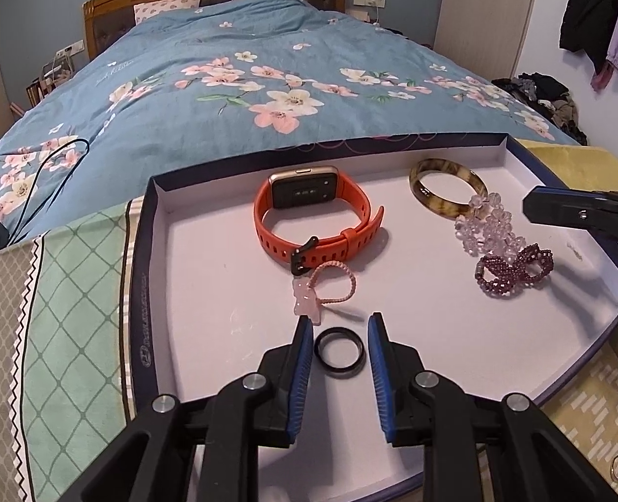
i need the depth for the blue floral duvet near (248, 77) 50.0 centimeters
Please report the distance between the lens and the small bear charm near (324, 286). 15.3 centimeters
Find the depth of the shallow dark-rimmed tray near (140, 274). 12.6 centimeters
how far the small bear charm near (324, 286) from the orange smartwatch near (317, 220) 4.7 centimeters
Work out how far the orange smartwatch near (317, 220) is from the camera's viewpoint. 18.3 centimeters
